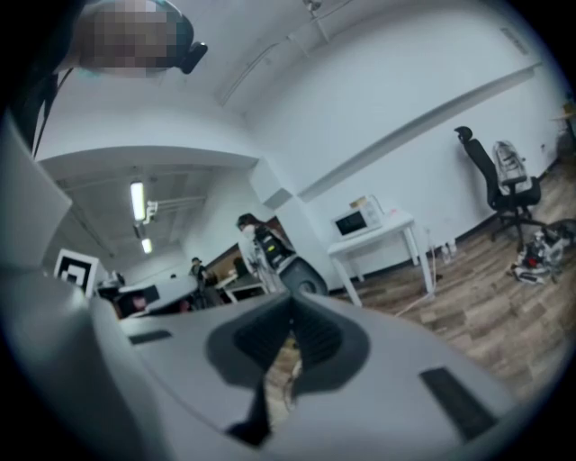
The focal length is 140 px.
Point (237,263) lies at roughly 2.99 metres from the camera.
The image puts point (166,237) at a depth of 4.07 metres.
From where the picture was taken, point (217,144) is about 1.16 metres away.
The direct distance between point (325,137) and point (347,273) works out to 1.76 metres.
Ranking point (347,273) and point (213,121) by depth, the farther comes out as point (347,273).
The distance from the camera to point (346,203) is 1.55 metres.
